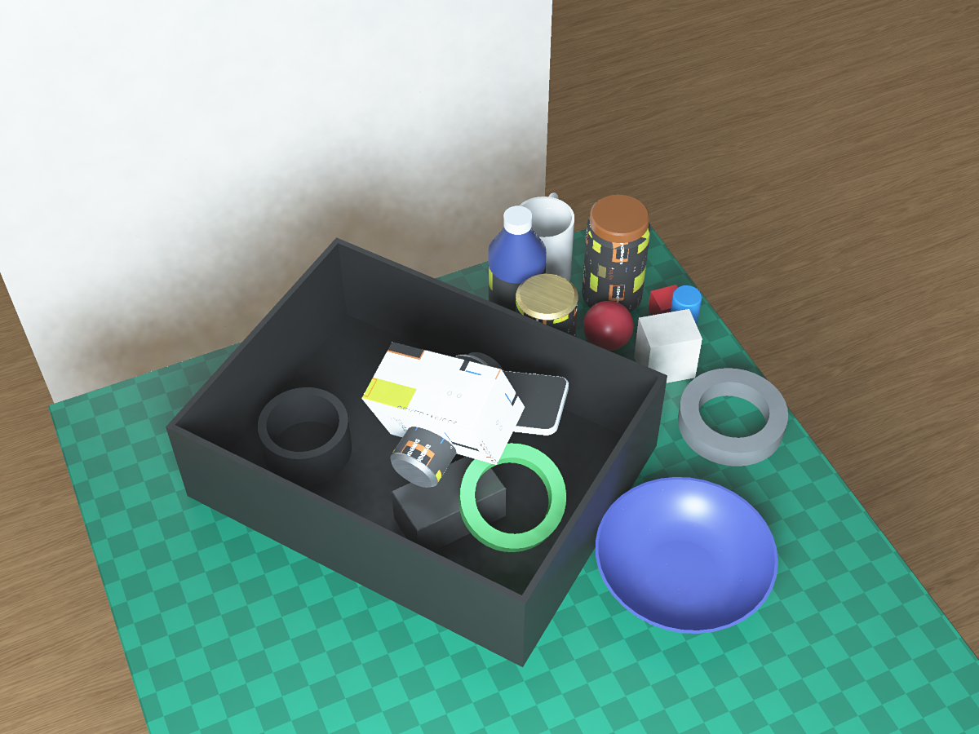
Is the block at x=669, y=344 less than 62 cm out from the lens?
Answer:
No.
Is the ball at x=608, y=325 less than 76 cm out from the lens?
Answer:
No.
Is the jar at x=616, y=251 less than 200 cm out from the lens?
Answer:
Yes.
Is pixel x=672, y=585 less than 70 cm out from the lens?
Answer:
No.
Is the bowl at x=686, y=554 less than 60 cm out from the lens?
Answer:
No.
